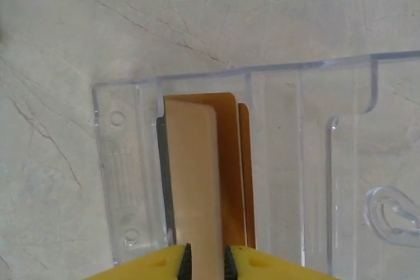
how to center the jaws on the orange card at [235, 165]? left or right, up or down, how much
In mm, please. -> Right by 8 millimeters; up by 25 millimeters
Could you tell me the side and height adjustment to line the gripper up with the tan credit card at [193, 180], in mm? -> Left by 5 millimeters; up by 17 millimeters
How far is the tan credit card at [193, 180] beyond where the jaws currently end, along the gripper axis, in mm? -> 16 millimeters
